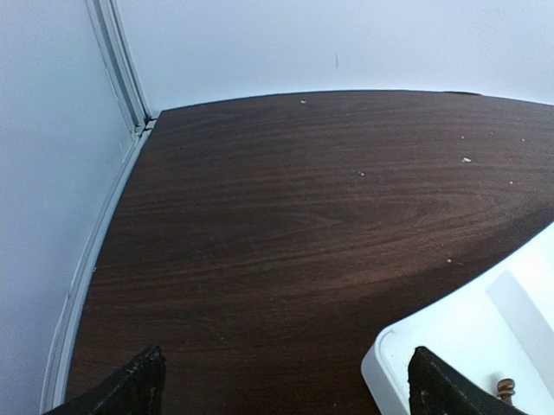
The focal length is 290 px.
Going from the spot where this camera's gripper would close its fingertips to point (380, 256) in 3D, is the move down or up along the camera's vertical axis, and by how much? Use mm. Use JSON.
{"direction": "up", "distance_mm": 25}

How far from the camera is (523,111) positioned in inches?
13.92

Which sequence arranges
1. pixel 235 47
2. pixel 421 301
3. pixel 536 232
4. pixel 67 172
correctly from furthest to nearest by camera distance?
pixel 235 47, pixel 67 172, pixel 536 232, pixel 421 301

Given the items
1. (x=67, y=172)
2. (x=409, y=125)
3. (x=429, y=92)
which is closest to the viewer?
(x=67, y=172)

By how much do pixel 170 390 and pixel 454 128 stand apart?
0.39 metres

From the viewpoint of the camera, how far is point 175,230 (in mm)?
224

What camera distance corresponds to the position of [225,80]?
1.282ft

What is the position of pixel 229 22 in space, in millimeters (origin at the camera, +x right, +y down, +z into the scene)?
(-73, -259, 328)

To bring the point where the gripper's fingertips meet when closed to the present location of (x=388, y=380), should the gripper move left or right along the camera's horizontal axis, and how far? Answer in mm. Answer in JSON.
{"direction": "right", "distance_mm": 43}

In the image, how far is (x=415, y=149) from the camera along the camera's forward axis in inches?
11.03

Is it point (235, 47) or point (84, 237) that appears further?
point (235, 47)

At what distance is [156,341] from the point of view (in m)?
0.16

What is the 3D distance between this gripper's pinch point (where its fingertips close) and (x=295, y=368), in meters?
0.07

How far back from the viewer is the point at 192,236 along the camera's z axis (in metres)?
0.22

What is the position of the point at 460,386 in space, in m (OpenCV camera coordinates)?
(0.049, 0.048, 0.062)

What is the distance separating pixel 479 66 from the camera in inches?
14.81

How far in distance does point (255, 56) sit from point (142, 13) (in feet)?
0.57

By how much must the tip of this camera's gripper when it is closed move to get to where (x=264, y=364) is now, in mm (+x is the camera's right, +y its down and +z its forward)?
(-13, 32, 59)

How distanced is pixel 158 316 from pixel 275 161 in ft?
0.57

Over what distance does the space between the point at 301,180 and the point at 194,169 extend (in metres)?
0.11

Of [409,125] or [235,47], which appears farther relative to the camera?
[235,47]

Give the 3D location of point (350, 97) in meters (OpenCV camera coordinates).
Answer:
(0.089, -0.162, 0.368)

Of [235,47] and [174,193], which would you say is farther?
[235,47]

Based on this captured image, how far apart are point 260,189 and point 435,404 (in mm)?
209

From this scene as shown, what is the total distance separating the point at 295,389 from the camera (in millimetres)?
141

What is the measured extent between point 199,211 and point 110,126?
0.23m

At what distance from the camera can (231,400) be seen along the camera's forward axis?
137mm
